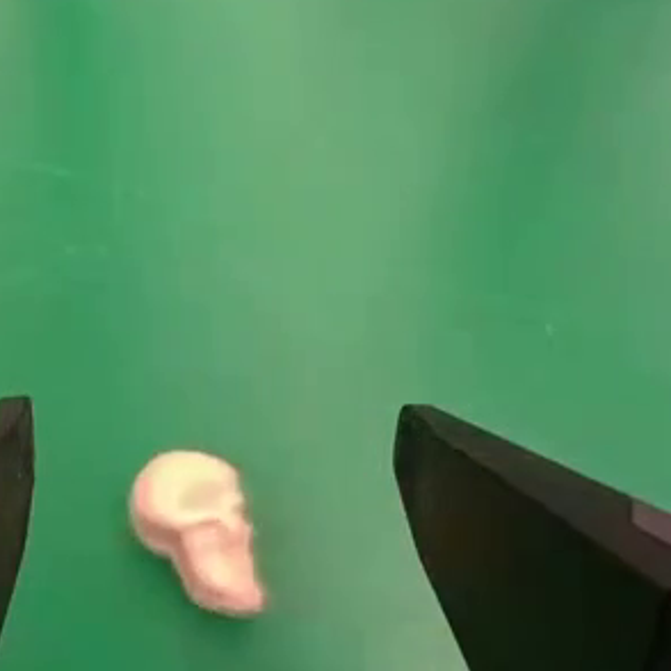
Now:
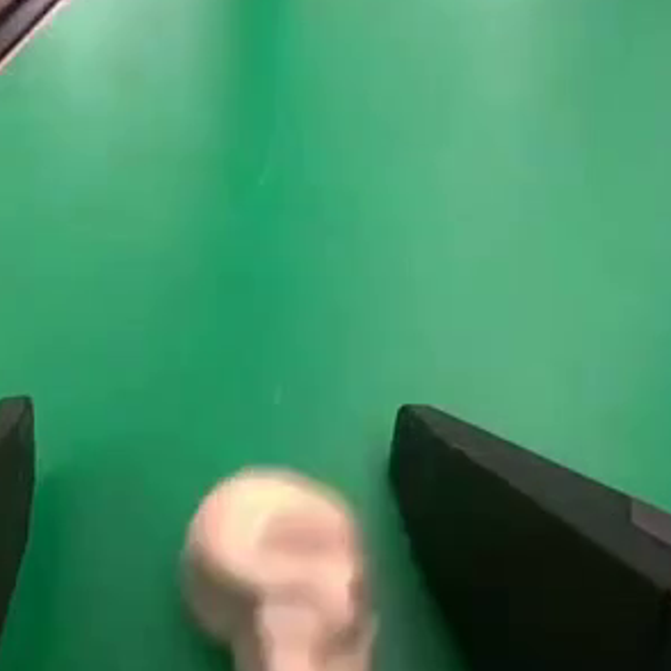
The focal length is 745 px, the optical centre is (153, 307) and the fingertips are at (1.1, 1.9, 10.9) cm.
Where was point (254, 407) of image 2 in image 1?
[156, 402]
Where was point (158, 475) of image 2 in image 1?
[99, 462]
